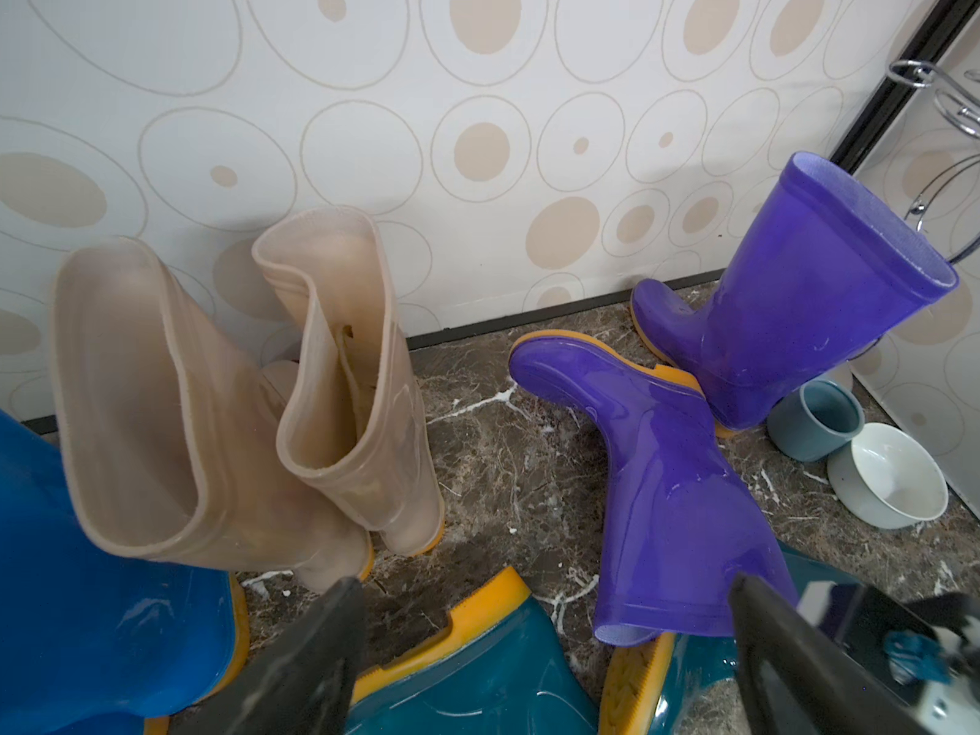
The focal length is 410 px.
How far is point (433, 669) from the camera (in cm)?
29.9
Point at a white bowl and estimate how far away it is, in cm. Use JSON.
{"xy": [903, 491], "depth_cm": 49.2}
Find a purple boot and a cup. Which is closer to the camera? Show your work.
Purple boot: pixel (687, 531), depth: about 33.4 cm
Cup: pixel (802, 430), depth: about 47.7 cm
Comparison: 33.4 < 47.7
Closer to the camera: purple boot
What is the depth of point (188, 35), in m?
0.273
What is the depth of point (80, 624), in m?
0.196
